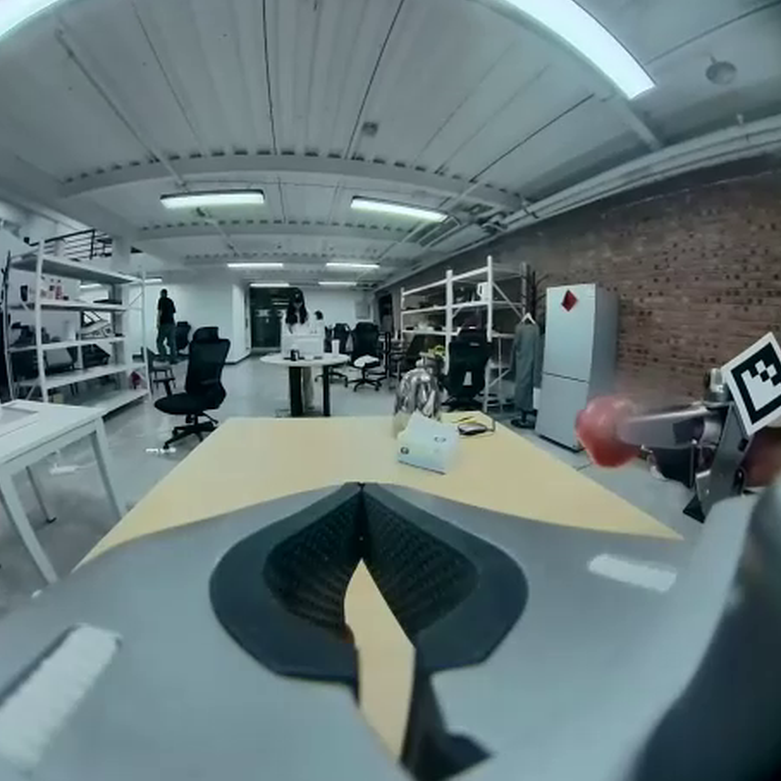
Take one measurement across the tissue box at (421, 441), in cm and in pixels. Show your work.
Actual size ≈ 13.3 cm
Edge pixels: (400, 434), (454, 452)
Size in the image = √((454 − 400)² + (452 − 434)²) = 57 px
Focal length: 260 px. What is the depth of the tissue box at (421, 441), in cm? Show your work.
Distance = focal length × actual size ÷ size in the image = 260 × 13.3 ÷ 57 = 60.7 cm
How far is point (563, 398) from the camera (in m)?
2.014
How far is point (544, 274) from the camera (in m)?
2.654
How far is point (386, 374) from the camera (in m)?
4.748
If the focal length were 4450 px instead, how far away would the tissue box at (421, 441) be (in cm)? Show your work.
Distance = focal length × actual size ÷ size in the image = 4450 × 13.3 ÷ 57 = 1038.3 cm
